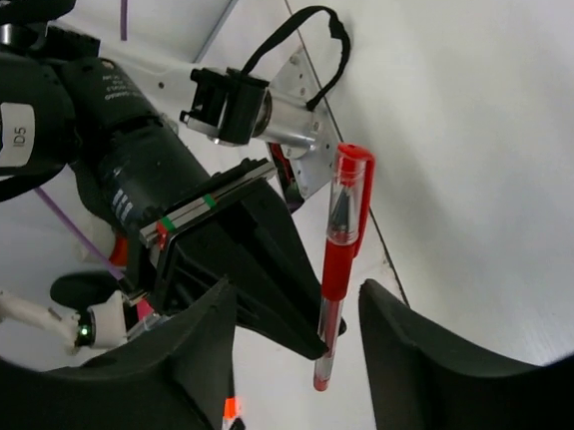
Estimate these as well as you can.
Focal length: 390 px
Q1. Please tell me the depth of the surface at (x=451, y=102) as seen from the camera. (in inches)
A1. 15.0 in

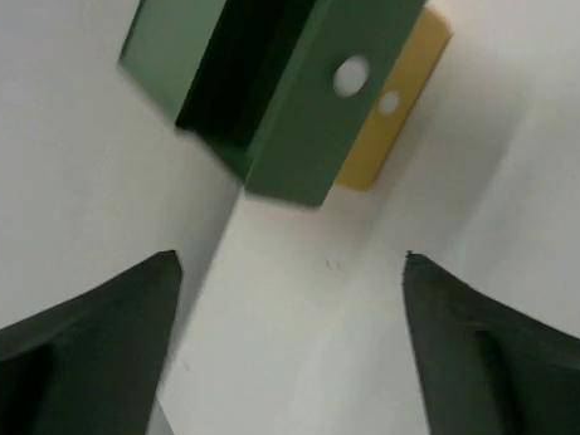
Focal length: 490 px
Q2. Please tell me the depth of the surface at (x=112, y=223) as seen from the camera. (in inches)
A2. 28.3 in

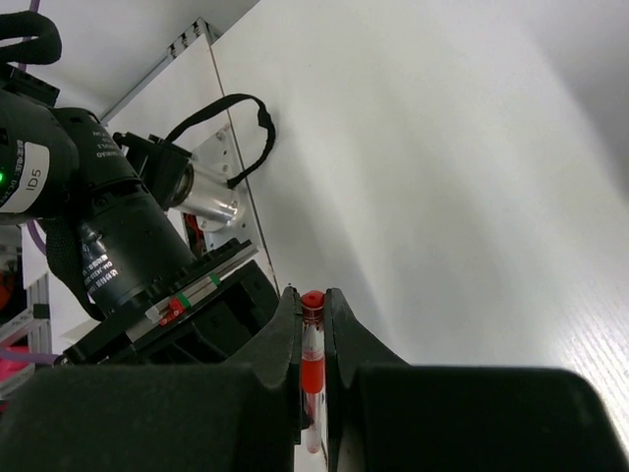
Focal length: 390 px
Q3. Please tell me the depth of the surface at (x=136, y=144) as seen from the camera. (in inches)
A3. 15.7 in

